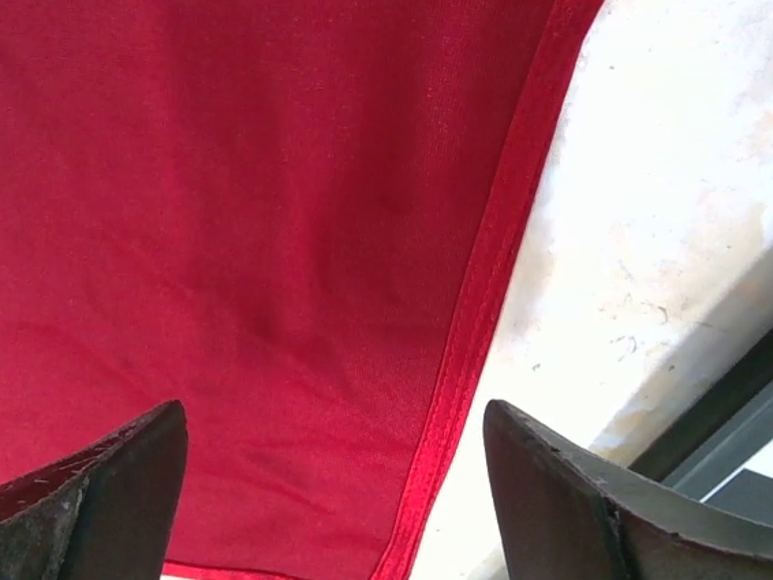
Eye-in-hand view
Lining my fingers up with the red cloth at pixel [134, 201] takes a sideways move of 0.047 metres to the left.
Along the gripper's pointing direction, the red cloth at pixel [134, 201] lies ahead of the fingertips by 0.033 metres.
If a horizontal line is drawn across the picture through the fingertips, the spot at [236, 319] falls above it.
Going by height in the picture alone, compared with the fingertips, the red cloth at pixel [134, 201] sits higher.
